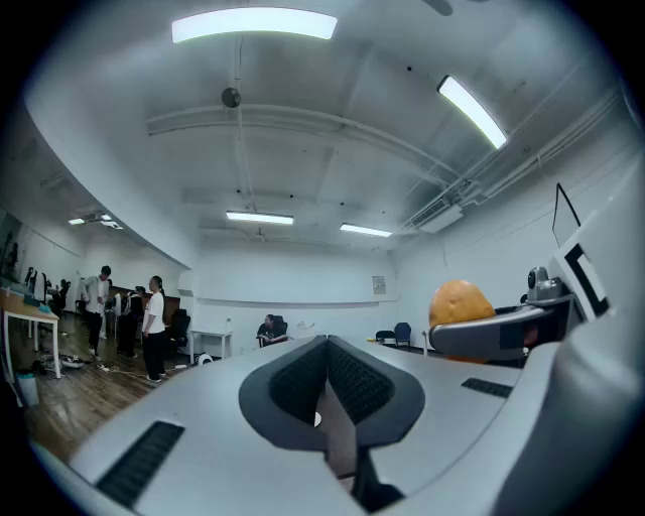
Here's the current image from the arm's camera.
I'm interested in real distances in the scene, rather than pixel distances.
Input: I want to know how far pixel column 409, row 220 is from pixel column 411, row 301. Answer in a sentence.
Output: Going straight from pixel column 409, row 220 to pixel column 411, row 301 covers 239 cm.
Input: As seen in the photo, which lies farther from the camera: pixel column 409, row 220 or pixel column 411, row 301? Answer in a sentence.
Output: Out of pixel column 409, row 220 and pixel column 411, row 301, the one further from the camera is pixel column 411, row 301.
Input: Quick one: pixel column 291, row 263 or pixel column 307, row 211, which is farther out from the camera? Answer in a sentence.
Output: Of pixel column 307, row 211 and pixel column 291, row 263, the more remote from the camera is pixel column 291, row 263.
